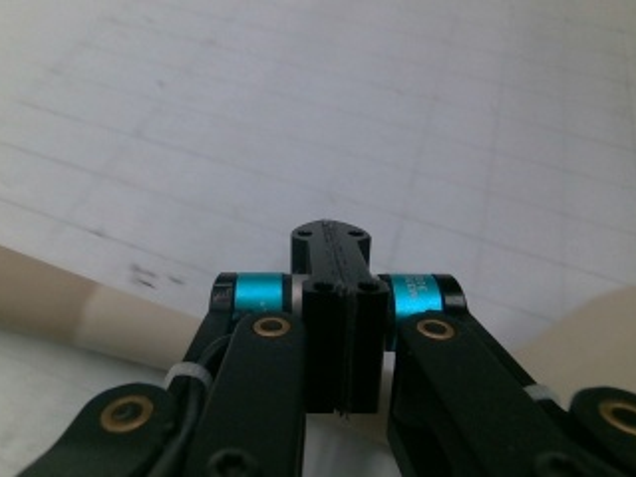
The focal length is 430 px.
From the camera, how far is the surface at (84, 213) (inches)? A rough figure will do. 5 inches
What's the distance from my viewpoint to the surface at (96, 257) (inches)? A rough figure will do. 5 inches
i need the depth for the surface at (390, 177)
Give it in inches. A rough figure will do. 6 inches
